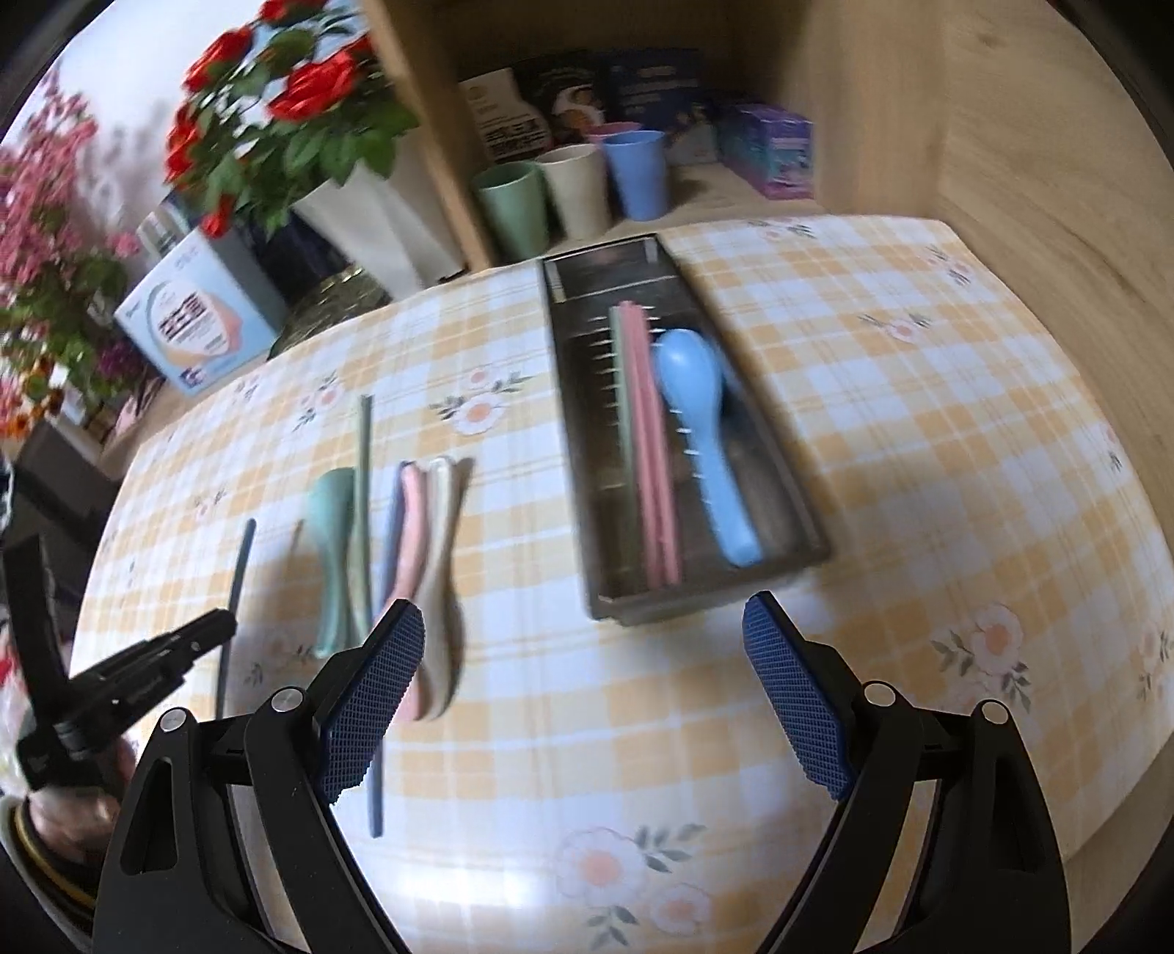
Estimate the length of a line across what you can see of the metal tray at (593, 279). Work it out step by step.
Actual size ≈ 9.3 cm
Edges: (567, 446), (761, 402)
Apparent size = √((761 − 567)² + (446 − 402)²) = 199 px
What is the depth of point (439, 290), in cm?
41.3
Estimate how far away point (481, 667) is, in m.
0.201
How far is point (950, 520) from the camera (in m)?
0.180
